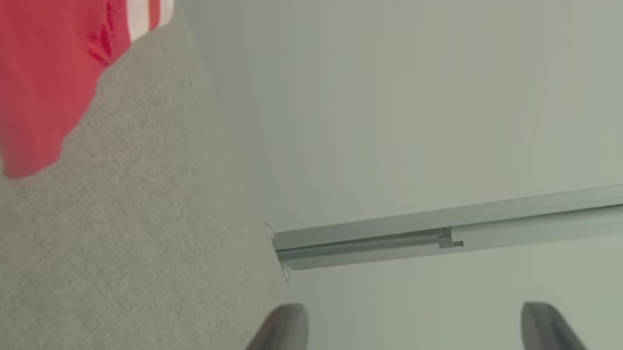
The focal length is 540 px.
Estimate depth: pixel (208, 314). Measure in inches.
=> 11
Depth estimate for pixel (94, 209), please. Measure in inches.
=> 9
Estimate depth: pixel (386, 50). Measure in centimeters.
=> 53
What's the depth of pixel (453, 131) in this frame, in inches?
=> 22
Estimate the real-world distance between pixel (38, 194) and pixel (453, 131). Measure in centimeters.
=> 42
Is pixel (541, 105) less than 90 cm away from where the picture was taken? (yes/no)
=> yes
